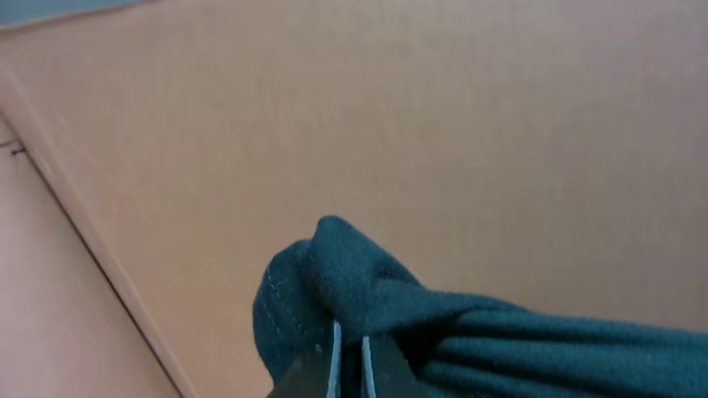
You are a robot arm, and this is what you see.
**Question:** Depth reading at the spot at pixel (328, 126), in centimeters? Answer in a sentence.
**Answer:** The distance from the camera to the spot at pixel (328, 126) is 31.0cm.

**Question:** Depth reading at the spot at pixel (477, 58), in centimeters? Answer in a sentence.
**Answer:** The distance from the camera to the spot at pixel (477, 58) is 25.9cm.

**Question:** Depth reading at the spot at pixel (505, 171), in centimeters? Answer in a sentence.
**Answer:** The distance from the camera to the spot at pixel (505, 171) is 30.2cm.

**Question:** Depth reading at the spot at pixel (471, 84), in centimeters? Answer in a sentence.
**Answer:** The distance from the camera to the spot at pixel (471, 84) is 26.9cm.

